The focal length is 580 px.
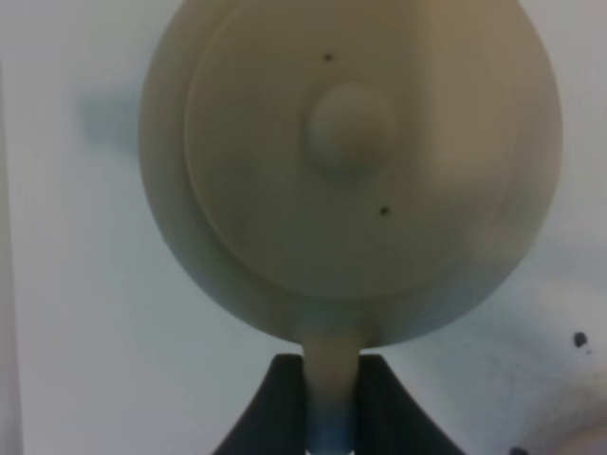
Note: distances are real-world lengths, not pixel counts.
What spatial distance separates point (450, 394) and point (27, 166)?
0.214 meters

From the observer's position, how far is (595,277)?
0.214 m

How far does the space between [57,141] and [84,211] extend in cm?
3.4

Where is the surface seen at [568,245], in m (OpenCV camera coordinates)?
(0.097, 0.008, 0.213)

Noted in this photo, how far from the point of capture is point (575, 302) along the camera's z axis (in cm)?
22.1

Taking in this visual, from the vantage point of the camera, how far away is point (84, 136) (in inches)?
9.48

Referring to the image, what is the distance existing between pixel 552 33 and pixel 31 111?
20.2cm

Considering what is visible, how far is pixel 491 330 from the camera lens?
23.8 centimetres

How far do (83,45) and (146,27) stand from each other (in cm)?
3.0

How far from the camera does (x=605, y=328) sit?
224mm

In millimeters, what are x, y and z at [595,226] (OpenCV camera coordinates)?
(104, 1, 207)

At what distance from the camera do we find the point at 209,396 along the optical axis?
287mm

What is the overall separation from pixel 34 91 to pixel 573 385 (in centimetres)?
25.1

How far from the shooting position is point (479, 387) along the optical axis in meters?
0.252

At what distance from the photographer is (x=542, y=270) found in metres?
0.220

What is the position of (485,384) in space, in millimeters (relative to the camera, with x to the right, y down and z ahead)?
(79, 69, 250)

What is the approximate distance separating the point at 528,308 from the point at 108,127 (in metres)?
0.183

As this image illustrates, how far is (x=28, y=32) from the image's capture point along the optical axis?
22.9cm
